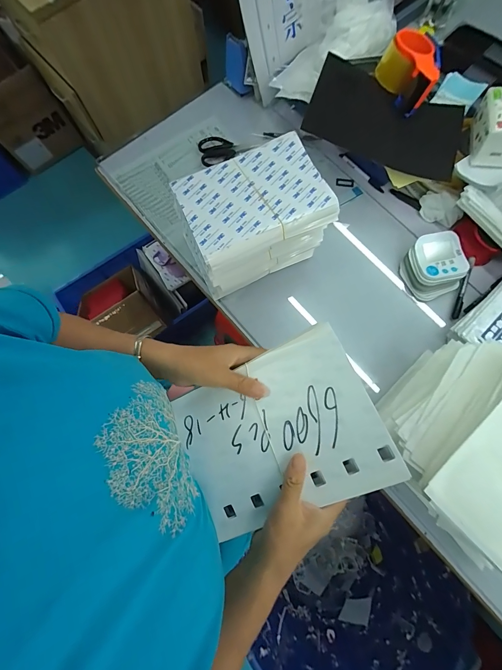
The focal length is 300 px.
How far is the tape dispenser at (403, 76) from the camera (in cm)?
60.5
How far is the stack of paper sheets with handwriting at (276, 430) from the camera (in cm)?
33.7
